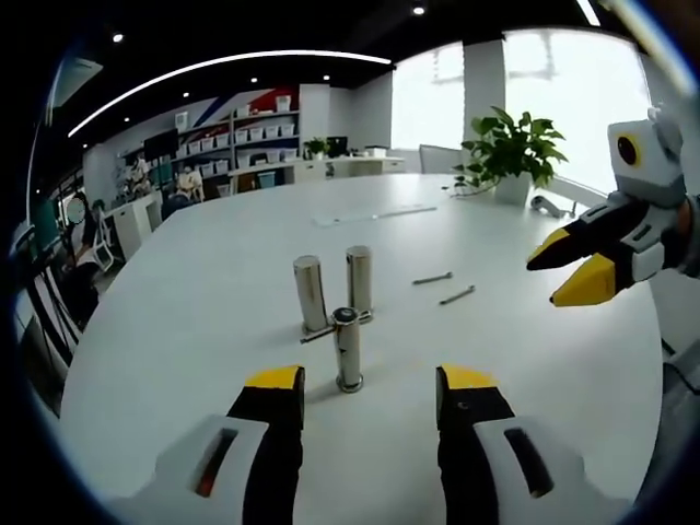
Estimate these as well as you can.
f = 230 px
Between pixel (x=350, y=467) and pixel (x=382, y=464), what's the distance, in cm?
1.8 cm.
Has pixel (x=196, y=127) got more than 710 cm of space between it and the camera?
No.
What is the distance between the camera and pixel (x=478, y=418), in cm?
6.2 cm.
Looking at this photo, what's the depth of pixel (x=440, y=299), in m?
0.229 m.
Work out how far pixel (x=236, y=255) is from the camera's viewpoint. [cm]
31.7 cm.
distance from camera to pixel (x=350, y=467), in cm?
9.2 cm.
